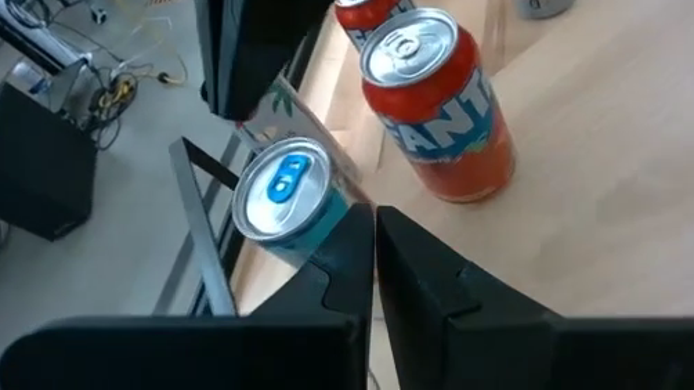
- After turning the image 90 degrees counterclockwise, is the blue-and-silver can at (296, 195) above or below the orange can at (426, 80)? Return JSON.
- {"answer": "below"}
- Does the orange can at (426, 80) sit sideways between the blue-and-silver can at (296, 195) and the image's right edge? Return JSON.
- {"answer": "yes"}
